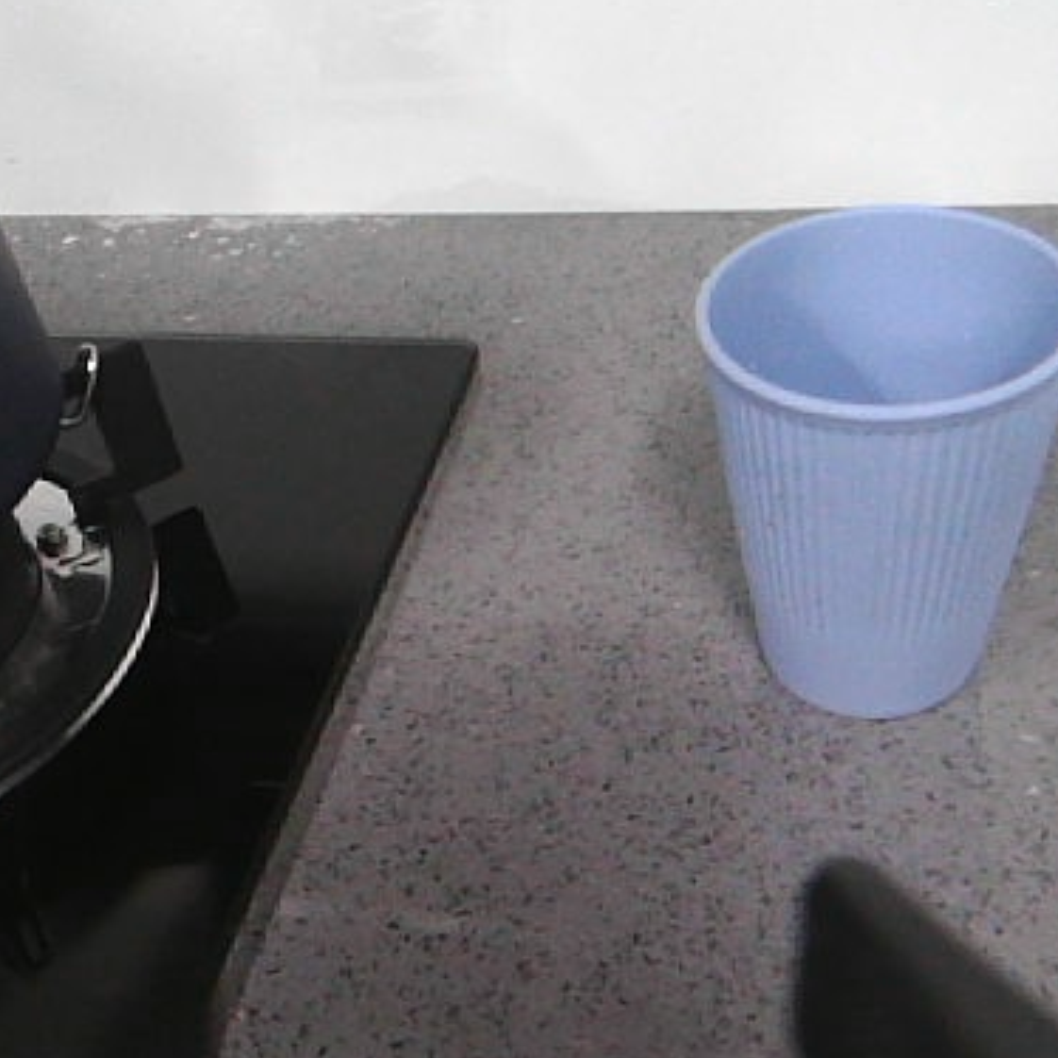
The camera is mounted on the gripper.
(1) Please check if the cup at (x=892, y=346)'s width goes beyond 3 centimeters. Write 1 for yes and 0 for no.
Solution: 1
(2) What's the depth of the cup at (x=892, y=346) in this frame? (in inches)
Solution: Its depth is about 13.5 inches.
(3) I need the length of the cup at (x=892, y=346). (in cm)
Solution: around 11.9 centimeters
